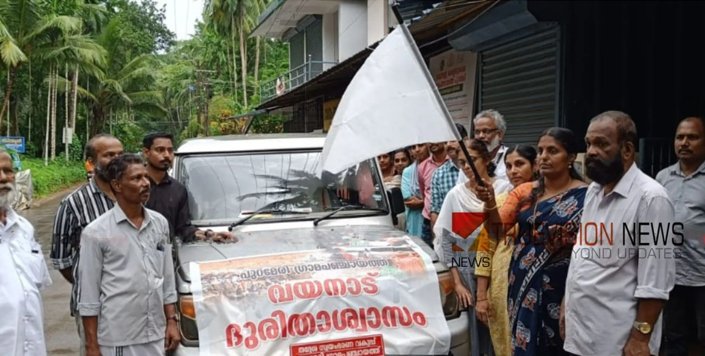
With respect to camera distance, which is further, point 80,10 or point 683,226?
point 80,10

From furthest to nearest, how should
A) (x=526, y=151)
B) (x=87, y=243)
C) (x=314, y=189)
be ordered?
1. (x=314, y=189)
2. (x=526, y=151)
3. (x=87, y=243)

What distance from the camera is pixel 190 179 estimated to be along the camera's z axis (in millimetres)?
4508

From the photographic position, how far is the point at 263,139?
194 inches

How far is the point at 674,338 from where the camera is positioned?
4.55m

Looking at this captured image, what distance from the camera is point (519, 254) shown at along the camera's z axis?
3.43 metres

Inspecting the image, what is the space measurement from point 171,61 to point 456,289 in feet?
217

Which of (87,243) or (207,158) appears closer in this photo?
(87,243)

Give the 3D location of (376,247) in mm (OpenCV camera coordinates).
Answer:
(153, 444, 3834)

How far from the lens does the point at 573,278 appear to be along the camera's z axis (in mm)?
2936

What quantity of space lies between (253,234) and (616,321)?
237 centimetres

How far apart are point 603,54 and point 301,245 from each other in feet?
11.8

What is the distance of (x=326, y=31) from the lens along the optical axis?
22.9 meters

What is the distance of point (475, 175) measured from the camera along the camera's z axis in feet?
10.8

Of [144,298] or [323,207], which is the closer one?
[144,298]

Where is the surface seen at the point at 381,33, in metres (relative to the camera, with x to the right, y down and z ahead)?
(0.89, -4.35, 18.22)

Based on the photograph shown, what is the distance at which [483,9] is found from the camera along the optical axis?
5.36 m

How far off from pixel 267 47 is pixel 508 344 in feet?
141

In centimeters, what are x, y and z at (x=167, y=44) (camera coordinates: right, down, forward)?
(-1937, -1402, 6312)

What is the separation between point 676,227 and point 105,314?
3.77 meters

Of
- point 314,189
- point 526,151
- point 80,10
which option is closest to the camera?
point 526,151

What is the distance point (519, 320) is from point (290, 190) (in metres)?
1.99

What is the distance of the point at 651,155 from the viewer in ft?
17.8
